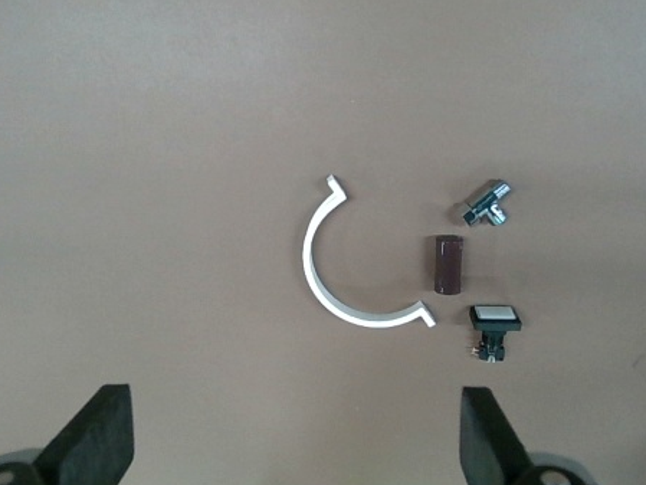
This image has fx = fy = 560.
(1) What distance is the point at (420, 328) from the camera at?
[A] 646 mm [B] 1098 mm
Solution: A
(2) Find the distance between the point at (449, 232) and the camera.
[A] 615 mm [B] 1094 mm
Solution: A
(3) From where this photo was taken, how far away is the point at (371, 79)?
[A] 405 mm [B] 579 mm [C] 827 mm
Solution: B
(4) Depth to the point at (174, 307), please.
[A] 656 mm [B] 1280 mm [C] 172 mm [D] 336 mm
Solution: A
